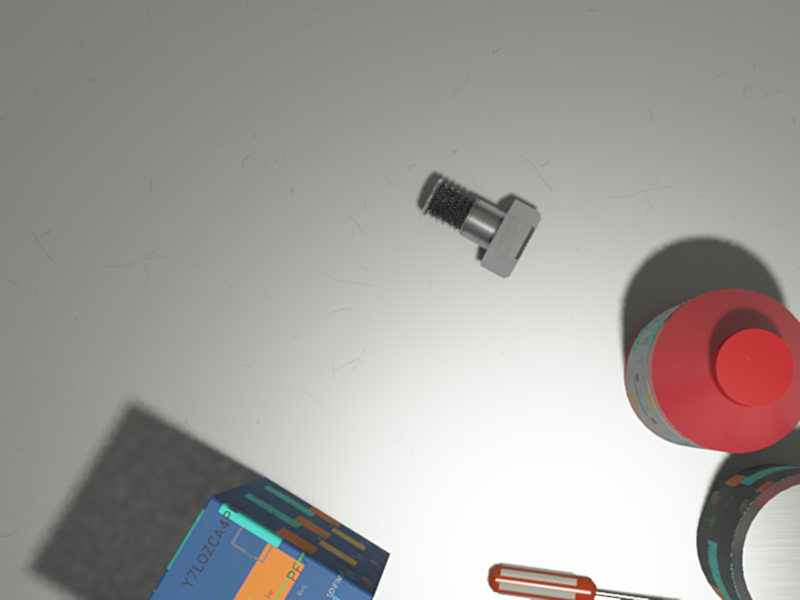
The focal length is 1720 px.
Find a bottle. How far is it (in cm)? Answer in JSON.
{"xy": [717, 372], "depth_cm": 66.6}
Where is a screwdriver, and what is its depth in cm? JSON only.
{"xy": [550, 585], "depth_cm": 80.9}
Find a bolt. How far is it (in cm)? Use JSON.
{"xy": [486, 226], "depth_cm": 80.9}
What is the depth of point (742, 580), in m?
0.71
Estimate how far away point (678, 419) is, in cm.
71.0
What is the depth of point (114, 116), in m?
0.84
